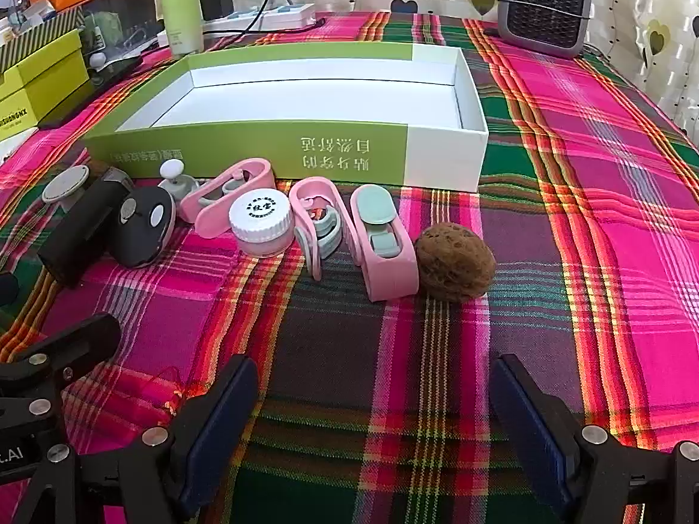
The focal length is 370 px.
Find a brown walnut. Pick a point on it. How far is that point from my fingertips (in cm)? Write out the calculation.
Where the fingertips would meet: pixel (373, 366), depth ≈ 12.9 cm
Brown walnut: pixel (454, 262), depth ≈ 12.6 cm
Ahead = object depth - fingertip depth = 12.6 - 12.9 = -0.3 cm
Right of the fingertips ≈ 2.8 cm
Down from the fingertips ≈ -3.7 cm
Total distance = √(ahead² + right² + down²) = √((-0.3)² + 2.8² + (-3.7)²) = 4.6 cm
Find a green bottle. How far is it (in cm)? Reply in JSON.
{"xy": [181, 6], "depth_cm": 32.8}
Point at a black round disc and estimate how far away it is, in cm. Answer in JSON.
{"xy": [145, 225], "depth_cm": 14.5}
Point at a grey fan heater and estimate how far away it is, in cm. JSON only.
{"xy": [544, 3], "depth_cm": 32.9}
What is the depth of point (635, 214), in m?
0.17
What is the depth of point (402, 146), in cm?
16.7
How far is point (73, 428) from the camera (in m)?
0.10
